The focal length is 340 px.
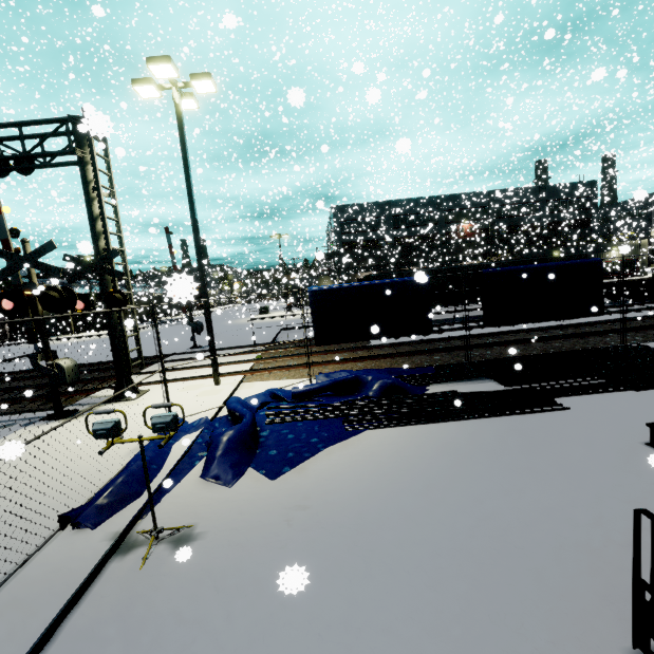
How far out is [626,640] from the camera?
2.86 m

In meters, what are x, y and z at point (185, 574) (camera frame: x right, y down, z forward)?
(-1.66, 2.90, 3.95)

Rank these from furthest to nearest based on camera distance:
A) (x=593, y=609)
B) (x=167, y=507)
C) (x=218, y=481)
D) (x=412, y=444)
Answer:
(x=412, y=444) > (x=218, y=481) > (x=167, y=507) > (x=593, y=609)

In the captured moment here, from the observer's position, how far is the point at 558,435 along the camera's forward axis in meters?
6.33

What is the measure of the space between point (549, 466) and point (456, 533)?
7.52 ft

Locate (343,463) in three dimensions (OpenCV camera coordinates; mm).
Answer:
(294, 2448, 6076)

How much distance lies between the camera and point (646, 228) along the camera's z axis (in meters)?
71.2

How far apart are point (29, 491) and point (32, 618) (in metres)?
3.34

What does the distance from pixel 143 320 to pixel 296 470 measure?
7124 cm

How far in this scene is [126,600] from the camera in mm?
3669

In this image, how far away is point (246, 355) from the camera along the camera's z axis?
16832 mm

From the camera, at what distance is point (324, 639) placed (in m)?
3.07

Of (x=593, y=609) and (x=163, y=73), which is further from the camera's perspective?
(x=163, y=73)

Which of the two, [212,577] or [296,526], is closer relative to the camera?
[212,577]

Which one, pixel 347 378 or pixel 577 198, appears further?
pixel 577 198

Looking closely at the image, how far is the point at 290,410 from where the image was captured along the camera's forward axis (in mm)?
8521

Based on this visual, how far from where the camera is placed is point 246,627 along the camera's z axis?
128 inches

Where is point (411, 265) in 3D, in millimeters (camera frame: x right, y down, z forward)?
(12777, -9281, 51532)

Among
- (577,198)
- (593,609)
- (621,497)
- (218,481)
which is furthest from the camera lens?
(577,198)

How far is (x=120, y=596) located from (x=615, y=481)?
6552 millimetres

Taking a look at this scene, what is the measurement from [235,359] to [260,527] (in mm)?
12006

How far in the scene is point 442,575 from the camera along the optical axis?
3.63 metres

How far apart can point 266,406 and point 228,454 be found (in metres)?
3.17
